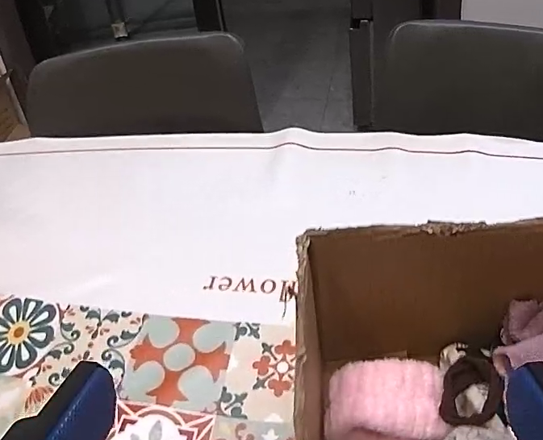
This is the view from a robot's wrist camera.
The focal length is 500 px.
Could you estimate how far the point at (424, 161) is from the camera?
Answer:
22.6 in
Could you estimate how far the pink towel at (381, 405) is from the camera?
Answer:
11.5 in
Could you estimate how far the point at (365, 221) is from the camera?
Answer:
20.2 in
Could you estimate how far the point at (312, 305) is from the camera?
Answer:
11.7 in
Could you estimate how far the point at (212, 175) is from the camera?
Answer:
23.8 in
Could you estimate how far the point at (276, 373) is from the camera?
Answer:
15.6 in
